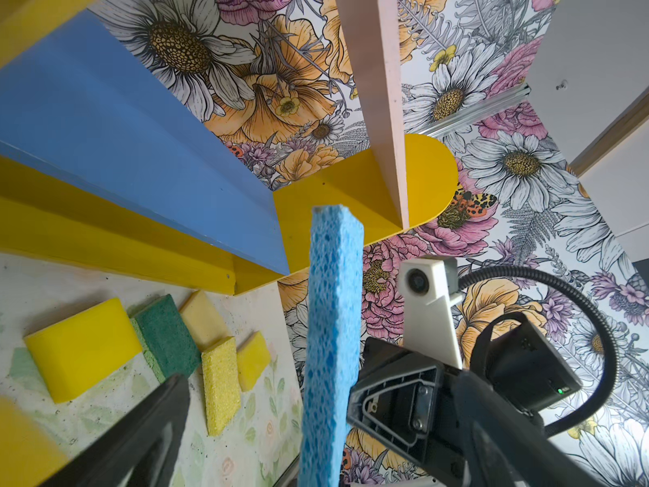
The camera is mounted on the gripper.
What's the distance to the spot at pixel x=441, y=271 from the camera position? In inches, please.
8.6 in, roughly.
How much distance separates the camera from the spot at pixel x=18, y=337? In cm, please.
Roughly 26.4 cm.
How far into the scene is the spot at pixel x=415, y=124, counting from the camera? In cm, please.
Estimated at 88.8 cm.
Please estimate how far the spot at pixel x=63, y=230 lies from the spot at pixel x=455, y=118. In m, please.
That's roughly 1.016 m.
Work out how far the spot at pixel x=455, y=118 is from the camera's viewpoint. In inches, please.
35.4 in from the camera.
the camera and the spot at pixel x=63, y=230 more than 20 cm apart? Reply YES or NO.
YES
